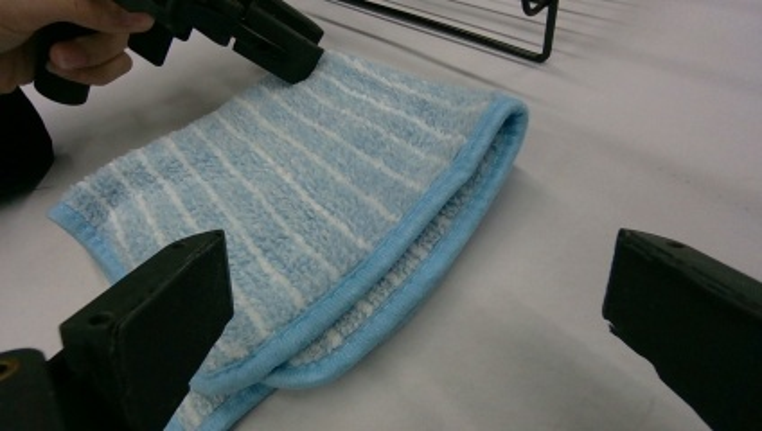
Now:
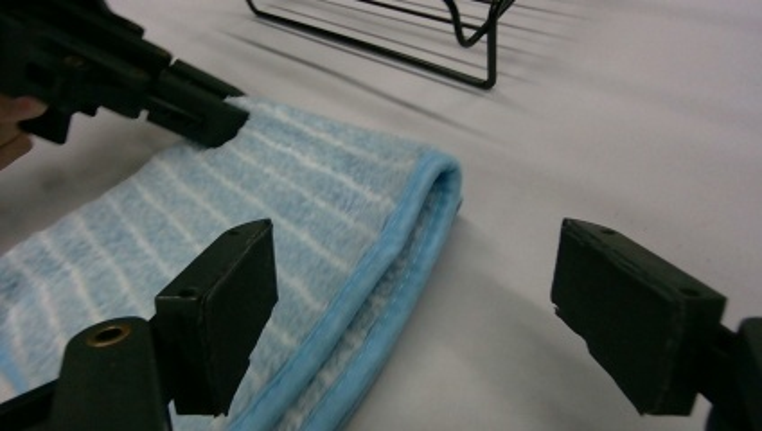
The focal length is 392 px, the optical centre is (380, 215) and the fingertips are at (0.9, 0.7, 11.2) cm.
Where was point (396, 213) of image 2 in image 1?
[468, 145]
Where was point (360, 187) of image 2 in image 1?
[431, 129]
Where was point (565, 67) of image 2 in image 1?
[616, 46]
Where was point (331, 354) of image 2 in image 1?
[399, 261]
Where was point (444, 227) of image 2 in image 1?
[508, 163]
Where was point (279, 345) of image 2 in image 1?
[355, 248]
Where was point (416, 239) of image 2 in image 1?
[480, 173]
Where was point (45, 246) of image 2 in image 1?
[142, 162]
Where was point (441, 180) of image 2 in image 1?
[508, 123]
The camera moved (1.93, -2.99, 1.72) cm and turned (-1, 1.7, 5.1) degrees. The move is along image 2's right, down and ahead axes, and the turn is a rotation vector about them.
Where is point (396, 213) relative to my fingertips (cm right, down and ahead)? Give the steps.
In image 1: (468, 145)
Lens distortion: small
Corrected for the turn = (468, 145) rotated by (1, -1.7, -5.1) degrees = (449, 131)
Disparity in y = 131 - 213 = -82 px
Pixels from centre = 131 - 215 = -84 px
Depth = (focal length * move down - pixels from centre * move ahead) / disparity = (392 * (-2.99) - (-84) * 1.72) / (-82) = (-1172.08 - (-144.48)) / (-82) = -1027.6 / (-82) = 12.5 cm
Right of the camera = (x - centre x) * depth / focal length = (396 - 380) * 12.5 / 392 = 0.5 cm
Down from the camera = (y - centre y) * depth / focal length = (213 - 215) * 12.5 / 392 = -0.1 cm
Offset = (right, down, depth) - fingertips = (0.5, -0.1, 12.5) - (0.9, 0.7, 11.2) = (-0.4, -0.8, 1.3) cm
Is that point where the fingertips would close? no
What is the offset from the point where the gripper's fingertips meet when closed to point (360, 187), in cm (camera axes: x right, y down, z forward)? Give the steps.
In image 1: (431, 129)
Lens distortion: small
Corrected for the turn = (431, 129) rotated by (1, -1.7, -5.1) degrees = (411, 118)
Disparity in y = 118 - 187 = -69 px
Pixels from centre = 118 - 215 = -97 px
Depth = (focal length * move down - pixels from centre * move ahead) / disparity = (392 * (-2.99) - (-97) * 1.72) / (-69) = (-1172.08 - (-166.84)) / (-69) = -1005.24 / (-69) = 14.6 cm
Right of the camera = (x - centre x) * depth / focal length = (360 - 380) * 14.6 / 392 = -0.7 cm
Down from the camera = (y - centre y) * depth / focal length = (187 - 215) * 14.6 / 392 = -1.0 cm
Offset = (right, down, depth) - fingertips = (-0.7, -1.0, 14.6) - (0.9, 0.7, 11.2) = (-1.6, -1.7, 3.4) cm
Is that point where the fingertips would close? no
